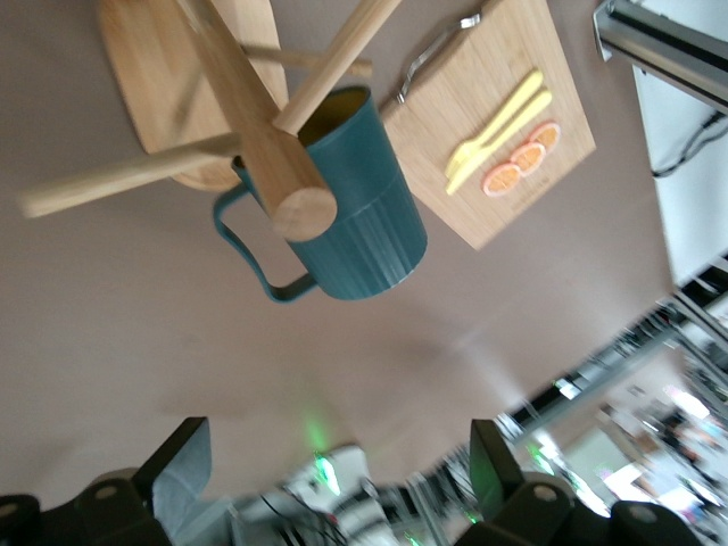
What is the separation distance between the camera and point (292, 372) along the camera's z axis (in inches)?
31.19

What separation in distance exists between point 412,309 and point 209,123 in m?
0.51

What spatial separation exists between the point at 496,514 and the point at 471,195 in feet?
1.86

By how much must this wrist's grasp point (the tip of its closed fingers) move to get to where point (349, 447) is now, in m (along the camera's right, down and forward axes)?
(-0.037, 0.391, 1.011)

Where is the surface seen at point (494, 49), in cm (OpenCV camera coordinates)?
(13.6, -24.5, 46.9)

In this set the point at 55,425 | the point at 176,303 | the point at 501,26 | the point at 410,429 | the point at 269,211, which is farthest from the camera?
the point at 410,429

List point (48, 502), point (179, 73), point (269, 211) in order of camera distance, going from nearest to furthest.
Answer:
point (269, 211), point (179, 73), point (48, 502)

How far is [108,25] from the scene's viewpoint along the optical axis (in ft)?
1.06

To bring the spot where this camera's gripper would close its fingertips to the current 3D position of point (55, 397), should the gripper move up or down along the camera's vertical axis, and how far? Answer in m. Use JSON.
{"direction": "down", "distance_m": 0.098}

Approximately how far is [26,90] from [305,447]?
0.91 meters

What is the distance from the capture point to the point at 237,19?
35.5 cm

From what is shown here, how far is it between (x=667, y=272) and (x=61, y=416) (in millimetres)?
1478

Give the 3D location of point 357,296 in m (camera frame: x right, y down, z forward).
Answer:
(-0.006, 0.011, 0.253)

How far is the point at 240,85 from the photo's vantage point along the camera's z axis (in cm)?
19.8

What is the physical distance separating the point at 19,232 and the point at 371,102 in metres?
0.39

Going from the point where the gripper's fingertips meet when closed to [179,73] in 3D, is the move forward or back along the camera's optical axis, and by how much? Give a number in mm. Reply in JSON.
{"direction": "forward", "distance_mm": 201}

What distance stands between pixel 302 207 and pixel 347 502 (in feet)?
4.08

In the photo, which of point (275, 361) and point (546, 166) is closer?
point (546, 166)

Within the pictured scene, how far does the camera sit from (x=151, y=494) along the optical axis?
114mm

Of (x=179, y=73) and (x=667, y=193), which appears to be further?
(x=667, y=193)

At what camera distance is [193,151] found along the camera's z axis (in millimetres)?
170

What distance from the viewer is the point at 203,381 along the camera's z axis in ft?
2.29

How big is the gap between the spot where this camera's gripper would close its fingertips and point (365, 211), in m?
0.11

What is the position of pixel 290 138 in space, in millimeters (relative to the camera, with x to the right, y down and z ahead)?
(-30, -54, 170)

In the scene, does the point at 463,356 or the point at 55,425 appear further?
the point at 463,356

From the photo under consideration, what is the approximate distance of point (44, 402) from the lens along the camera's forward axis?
0.58 meters

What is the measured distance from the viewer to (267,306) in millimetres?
636
